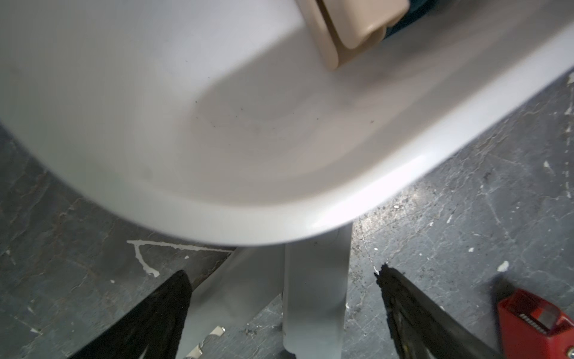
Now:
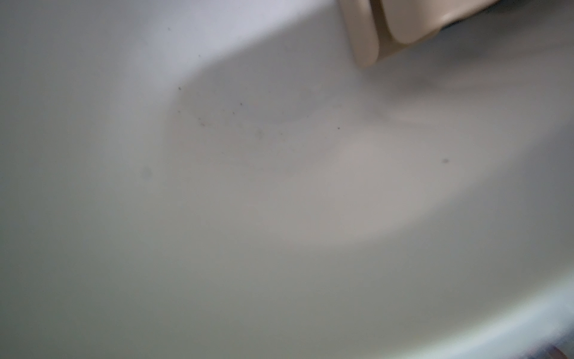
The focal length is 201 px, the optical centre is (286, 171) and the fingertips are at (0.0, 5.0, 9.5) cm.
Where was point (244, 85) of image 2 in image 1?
[245, 96]
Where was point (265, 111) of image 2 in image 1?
[263, 114]
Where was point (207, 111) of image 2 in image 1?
[219, 119]
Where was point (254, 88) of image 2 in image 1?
[253, 97]
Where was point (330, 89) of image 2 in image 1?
[310, 91]
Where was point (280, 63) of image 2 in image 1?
[270, 76]
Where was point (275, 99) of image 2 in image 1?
[269, 104]
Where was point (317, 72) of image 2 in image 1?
[299, 79]
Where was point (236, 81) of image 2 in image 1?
[239, 94]
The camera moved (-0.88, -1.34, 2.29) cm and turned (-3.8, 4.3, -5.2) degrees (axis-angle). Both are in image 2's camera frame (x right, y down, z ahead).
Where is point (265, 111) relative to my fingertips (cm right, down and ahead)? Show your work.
Same point in image 1: (263, 114)
Lens distortion: small, but non-square pixels can throw off triangulation
Depth by eye: about 8.0 cm
Right of the camera: about -0.8 cm
Down from the camera: about -2.2 cm
Offset = (right, down, depth) - fingertips = (-0.8, -2.2, 8.0) - (0.0, 5.0, 9.5) = (-0.8, -7.2, -1.5) cm
Between the fingers? no
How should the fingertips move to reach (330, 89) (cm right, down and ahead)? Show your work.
Same point in image 1: (310, 91)
Lens distortion: small
Without the rotation = (310, 91) rotated by (3.8, -4.3, 5.2) degrees = (303, 78)
Parallax in x = 303 - 330 = -27 px
Pixels from centre = 303 - 286 = 17 px
Depth = (focal length * move right - pixels from centre * move ahead) / parallax = (201 * (-0.88) - 17 * 2.29) / (-27) = (-176.88 - 38.93) / (-27) = -215.81 / (-27) = 8.0 cm
Right of the camera: about 1.8 cm
Down from the camera: about -3.1 cm
Offset = (right, down, depth) - fingertips = (1.8, -3.1, 8.0) - (0.0, 5.0, 9.5) = (1.8, -8.1, -1.5) cm
Between the fingers? no
